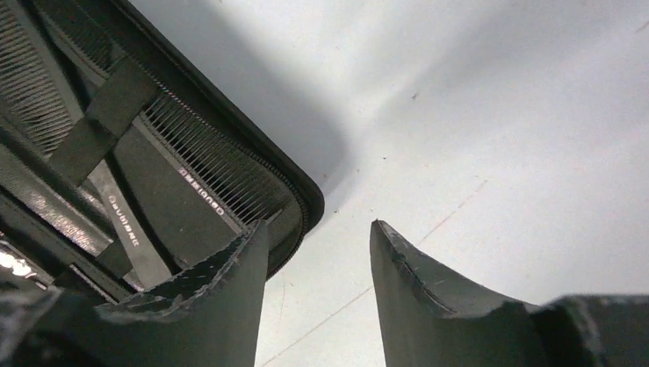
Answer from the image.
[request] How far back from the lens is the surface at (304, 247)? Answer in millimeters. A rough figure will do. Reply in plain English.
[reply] The depth of the surface at (304, 247) is 220 millimetres.
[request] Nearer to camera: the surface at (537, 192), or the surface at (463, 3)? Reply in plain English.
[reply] Of the surface at (537, 192) and the surface at (463, 3), the camera is closer to the surface at (463, 3).
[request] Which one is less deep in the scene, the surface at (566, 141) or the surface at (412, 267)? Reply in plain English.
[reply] Of the surface at (566, 141) and the surface at (412, 267), the one in front from the camera's view is the surface at (412, 267).
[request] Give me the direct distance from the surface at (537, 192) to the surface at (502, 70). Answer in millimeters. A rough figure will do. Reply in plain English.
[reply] The 3D distance between the surface at (537, 192) and the surface at (502, 70) comes to 75 millimetres.
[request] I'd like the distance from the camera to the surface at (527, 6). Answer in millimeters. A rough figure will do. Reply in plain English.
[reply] Along the camera's viewing axis, the surface at (527, 6) is 194 millimetres out.
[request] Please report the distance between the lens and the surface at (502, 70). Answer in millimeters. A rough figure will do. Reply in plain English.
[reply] The distance from the camera to the surface at (502, 70) is 201 millimetres.
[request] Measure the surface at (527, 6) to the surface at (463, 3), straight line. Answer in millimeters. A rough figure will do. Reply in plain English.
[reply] The distance separating the surface at (527, 6) and the surface at (463, 3) is roughly 34 millimetres.
